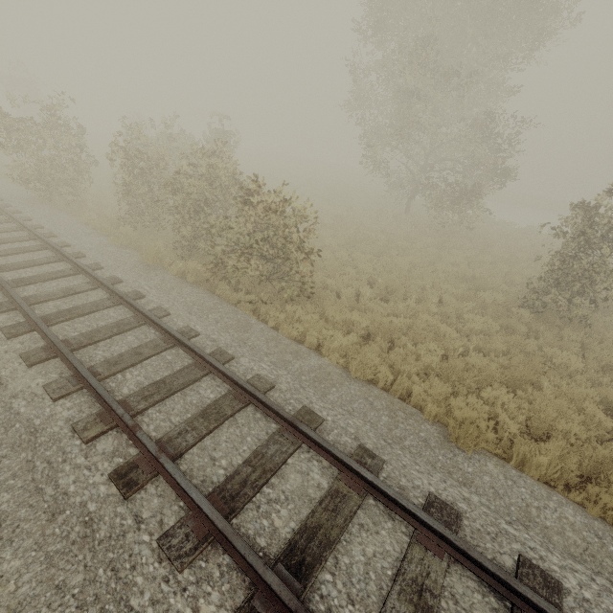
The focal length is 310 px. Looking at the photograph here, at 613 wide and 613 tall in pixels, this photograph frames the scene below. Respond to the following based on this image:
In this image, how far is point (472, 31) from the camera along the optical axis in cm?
1442

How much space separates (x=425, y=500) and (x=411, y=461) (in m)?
0.57

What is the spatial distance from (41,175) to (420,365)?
16281 millimetres

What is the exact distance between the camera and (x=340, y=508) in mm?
3643

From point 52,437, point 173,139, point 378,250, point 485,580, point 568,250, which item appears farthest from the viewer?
point 173,139

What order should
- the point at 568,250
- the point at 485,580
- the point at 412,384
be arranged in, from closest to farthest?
the point at 485,580, the point at 412,384, the point at 568,250

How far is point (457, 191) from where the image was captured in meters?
16.3

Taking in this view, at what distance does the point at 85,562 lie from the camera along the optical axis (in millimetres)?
3053

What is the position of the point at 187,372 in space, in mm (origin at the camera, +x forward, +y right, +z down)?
(5258, -2046, 1126)

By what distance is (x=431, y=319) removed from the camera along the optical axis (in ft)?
28.0

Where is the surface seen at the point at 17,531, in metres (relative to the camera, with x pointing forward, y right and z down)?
(3.23, -3.04, 2.37)

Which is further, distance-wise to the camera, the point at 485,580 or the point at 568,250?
the point at 568,250

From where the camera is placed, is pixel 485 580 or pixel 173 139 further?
pixel 173 139

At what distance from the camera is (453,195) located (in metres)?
17.6

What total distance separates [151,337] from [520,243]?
21358 mm

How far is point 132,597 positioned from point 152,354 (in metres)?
3.46

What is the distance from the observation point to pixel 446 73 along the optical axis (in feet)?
43.7

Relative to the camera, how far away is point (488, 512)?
12.8 feet

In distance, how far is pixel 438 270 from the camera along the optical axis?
504 inches

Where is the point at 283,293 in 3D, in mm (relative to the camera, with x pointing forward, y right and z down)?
(9219, -677, -389)

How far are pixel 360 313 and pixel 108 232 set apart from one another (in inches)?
380

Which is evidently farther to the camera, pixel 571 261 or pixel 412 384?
pixel 571 261

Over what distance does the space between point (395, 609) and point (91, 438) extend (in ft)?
13.1
